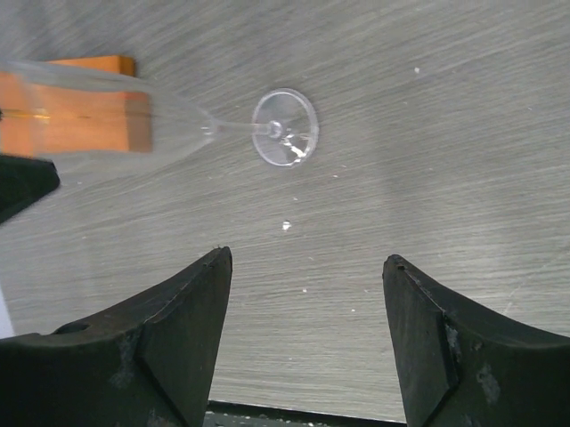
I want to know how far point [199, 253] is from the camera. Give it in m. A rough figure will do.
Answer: about 0.42 metres
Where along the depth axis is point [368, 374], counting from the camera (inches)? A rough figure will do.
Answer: about 13 inches
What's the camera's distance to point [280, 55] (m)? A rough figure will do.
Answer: about 0.33 metres
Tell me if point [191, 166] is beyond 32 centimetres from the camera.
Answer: yes
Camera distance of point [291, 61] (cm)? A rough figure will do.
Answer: about 33 centimetres
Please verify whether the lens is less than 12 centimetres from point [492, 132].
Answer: no
